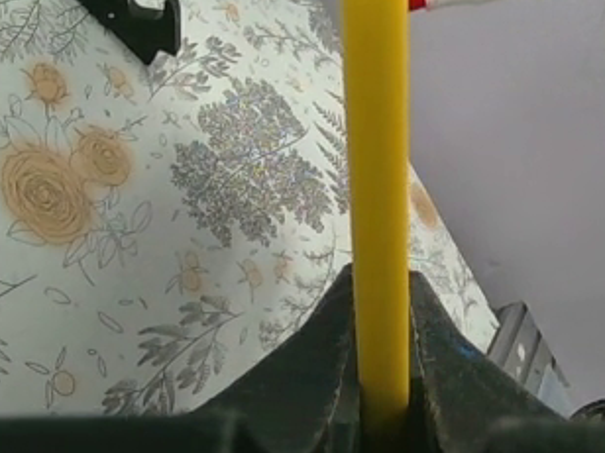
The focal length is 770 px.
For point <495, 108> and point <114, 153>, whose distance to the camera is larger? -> Point <495, 108>
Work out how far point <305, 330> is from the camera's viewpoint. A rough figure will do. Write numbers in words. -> One hundred thirteen millimetres
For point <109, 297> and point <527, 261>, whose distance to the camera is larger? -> Point <527, 261>
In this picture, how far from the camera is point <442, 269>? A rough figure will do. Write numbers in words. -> Six hundred four millimetres
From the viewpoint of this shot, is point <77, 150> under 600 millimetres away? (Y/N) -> Y
